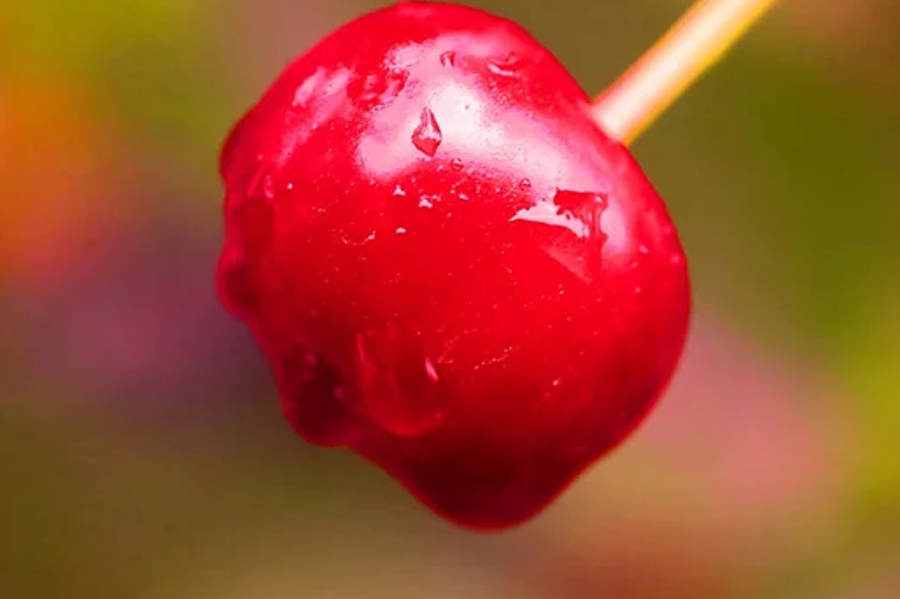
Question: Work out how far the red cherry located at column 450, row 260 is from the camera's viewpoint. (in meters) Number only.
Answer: 0.042

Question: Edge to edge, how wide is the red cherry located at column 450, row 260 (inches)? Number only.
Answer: 0.5

